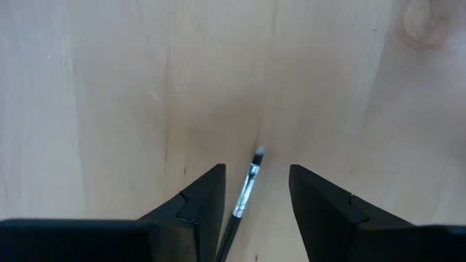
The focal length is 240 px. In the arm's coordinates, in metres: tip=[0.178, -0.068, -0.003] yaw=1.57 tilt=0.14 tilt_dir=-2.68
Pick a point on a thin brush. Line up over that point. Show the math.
Thin brush: at (247, 192)
Going straight down, the gripper lands at: (256, 166)
Gap right in the image ≈ -0.004 m
Gap up in the image ≈ -0.014 m
Image right, in the arm's axes = (cos(yaw), sin(yaw)) = (cos(1.57), sin(1.57)) = (0.001, 1.000)
Image up, in the arm's axes = (-sin(yaw), cos(yaw)) = (-1.000, 0.001)
Move = gap right × image right + gap up × image up = -0.004 × (0.001, 1.000) + (-0.014) × (-1.000, 0.001) = (0.014, -0.004) m
Goal = tip + move = (0.178, -0.068) + (0.014, -0.004) = (0.192, -0.072) m
Distance to move = √(0.014² + (-0.004)²) = 0.015 m
Lined up before moving (within 0.02 m)? 0.015 < 0.02, so yes
